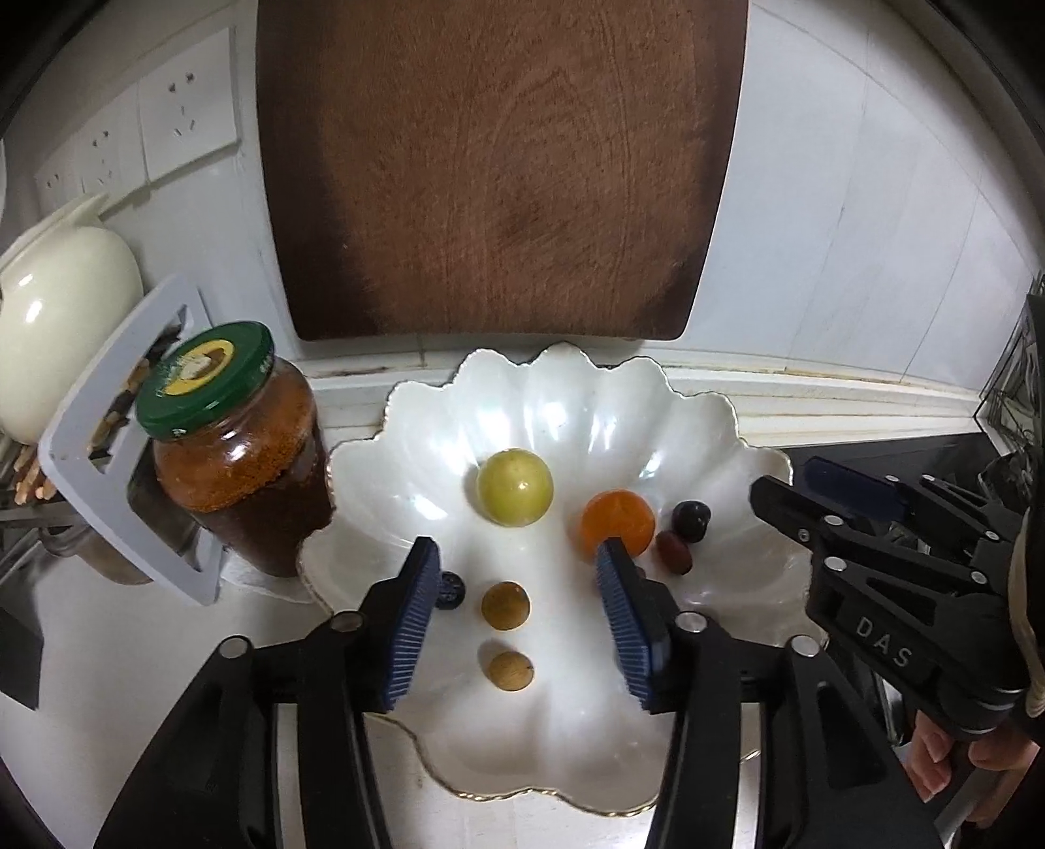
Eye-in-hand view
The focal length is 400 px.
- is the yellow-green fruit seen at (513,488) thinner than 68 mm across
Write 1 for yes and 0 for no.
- 1
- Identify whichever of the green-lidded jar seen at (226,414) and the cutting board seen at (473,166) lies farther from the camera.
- The cutting board
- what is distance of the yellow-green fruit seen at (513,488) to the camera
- 231 mm
